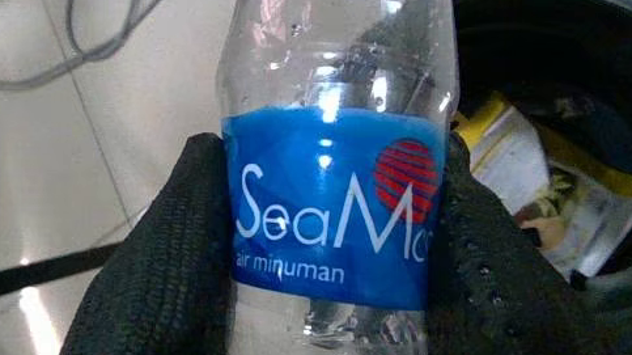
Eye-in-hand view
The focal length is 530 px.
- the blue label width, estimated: 3 centimeters
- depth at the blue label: 7 centimeters
